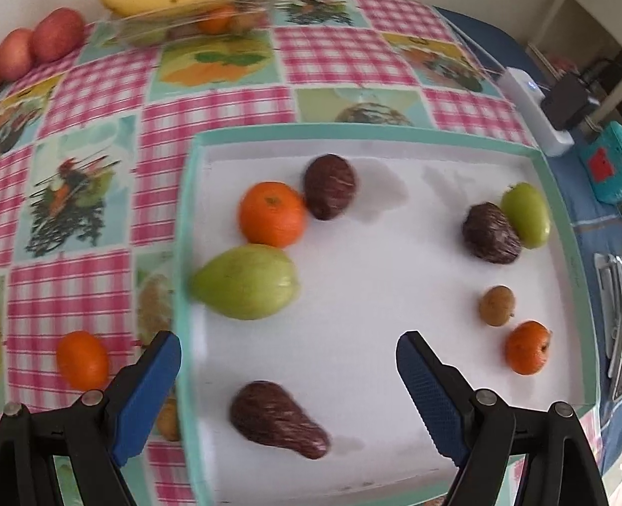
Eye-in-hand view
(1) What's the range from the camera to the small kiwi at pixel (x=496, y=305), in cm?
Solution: I'd estimate 16.3 centimeters.
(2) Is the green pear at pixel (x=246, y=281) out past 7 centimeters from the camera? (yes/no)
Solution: yes
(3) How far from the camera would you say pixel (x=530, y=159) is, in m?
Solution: I'd say 0.217 meters.
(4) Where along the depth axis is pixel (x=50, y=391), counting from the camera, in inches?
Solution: Depth: 5.1 inches.
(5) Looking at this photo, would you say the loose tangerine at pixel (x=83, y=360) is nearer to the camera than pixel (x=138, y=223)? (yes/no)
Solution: yes
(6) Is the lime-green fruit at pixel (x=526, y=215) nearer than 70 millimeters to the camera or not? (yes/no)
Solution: no
